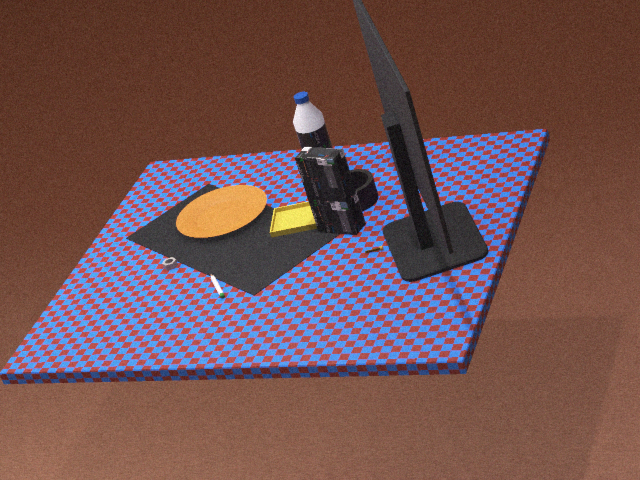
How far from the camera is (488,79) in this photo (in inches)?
193.97

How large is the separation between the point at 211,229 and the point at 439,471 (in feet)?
2.368

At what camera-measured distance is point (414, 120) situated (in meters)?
2.622

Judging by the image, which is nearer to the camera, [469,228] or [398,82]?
[398,82]

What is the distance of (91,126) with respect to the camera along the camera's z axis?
5.428 meters

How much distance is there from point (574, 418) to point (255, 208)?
0.836 metres

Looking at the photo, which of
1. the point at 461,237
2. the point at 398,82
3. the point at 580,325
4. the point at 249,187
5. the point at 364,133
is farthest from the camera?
the point at 364,133

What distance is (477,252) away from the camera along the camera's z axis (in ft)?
9.707

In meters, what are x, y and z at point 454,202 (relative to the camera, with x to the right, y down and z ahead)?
(0.263, -0.073, 3.131)

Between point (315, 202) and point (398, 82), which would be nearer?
point (398, 82)

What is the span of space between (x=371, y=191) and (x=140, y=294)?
0.505 m

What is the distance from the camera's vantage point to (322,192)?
3120mm

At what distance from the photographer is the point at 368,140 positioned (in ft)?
15.762

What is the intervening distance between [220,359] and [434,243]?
0.464m

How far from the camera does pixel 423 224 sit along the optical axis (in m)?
2.990

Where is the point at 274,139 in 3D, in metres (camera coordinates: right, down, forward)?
(-0.142, -0.313, 4.978)

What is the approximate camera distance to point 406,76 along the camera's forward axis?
5.098 m
